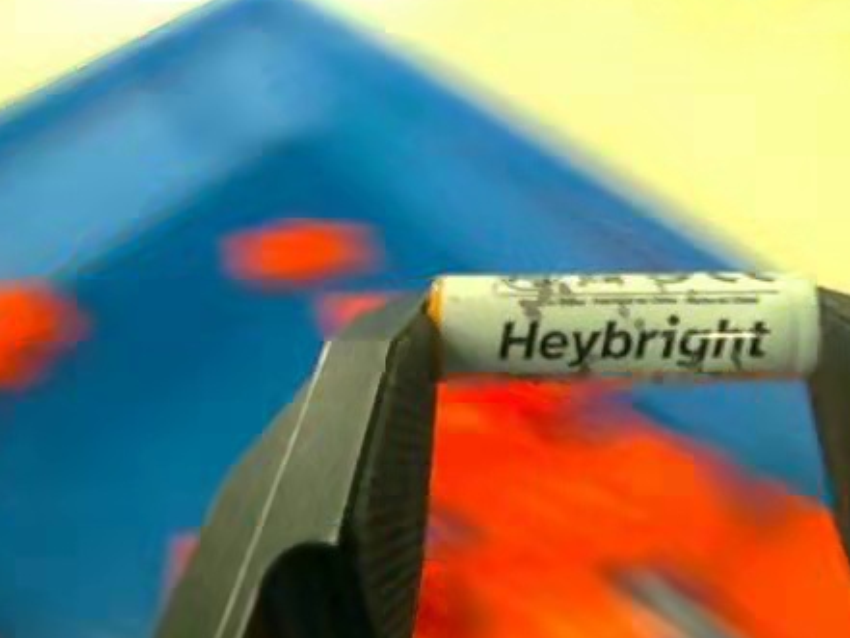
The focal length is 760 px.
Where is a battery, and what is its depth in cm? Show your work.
Position in the image: (644, 326)
Endpoints: (440, 329), (818, 323)
Size in the image = sqrt((818 - 440)^2 + (329 - 323)^2) = 378 px
Real size ≈ 4.4 cm
Distance = focal length * real size / size in the image = 760 * 4.4 / 378 = 8.8 cm
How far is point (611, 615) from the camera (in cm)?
13.9
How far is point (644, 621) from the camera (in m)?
0.138
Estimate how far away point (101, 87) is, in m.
0.248
